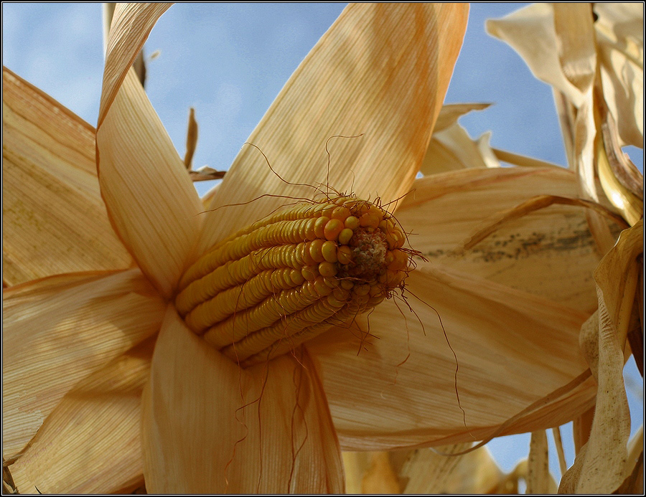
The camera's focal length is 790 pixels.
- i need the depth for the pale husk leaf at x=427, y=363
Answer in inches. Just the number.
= 13.4
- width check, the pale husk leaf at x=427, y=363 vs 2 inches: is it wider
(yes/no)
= yes
